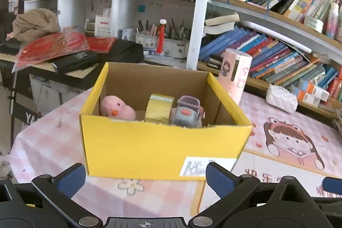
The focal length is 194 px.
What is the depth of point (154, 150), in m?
0.265
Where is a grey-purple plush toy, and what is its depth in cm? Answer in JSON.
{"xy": [187, 112], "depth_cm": 29.7}
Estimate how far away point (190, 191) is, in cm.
29.1
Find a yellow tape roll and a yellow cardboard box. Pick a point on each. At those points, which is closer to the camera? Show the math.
Yellow tape roll: at (158, 107), depth: about 34.5 cm
Yellow cardboard box: at (158, 148), depth: about 26.3 cm
Compare the depths: 26.3 < 34.5
Answer: yellow cardboard box
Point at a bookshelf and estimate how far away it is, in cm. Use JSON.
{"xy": [276, 52], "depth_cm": 62.6}
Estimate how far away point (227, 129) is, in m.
0.249
